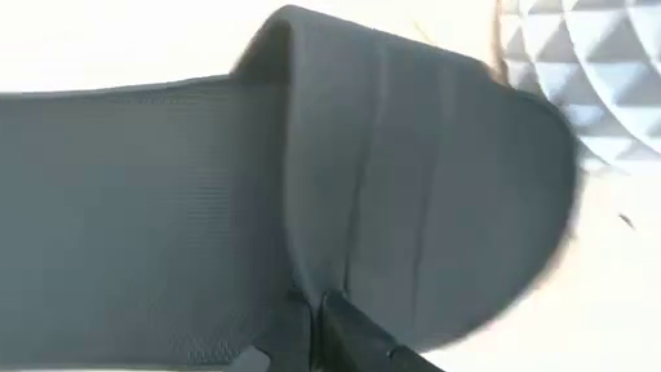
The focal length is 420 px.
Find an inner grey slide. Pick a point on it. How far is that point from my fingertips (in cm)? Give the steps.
Where the fingertips would meet: pixel (311, 306), depth ≈ 10.9 cm
Inner grey slide: pixel (70, 238), depth ≈ 13.1 cm
Forward = object depth - fingertip depth = 13.1 - 10.9 = 2.2 cm
Right of the fingertips ≈ -7.4 cm
Down from the fingertips ≈ -1.7 cm
Straight-line distance = sqrt(forward^2 + right^2 + down^2) = sqrt(2.2^2 + (-7.4)^2 + (-1.7)^2) = 7.9 cm
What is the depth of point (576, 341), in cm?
17.4
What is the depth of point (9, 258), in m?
0.13
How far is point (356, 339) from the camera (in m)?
0.08
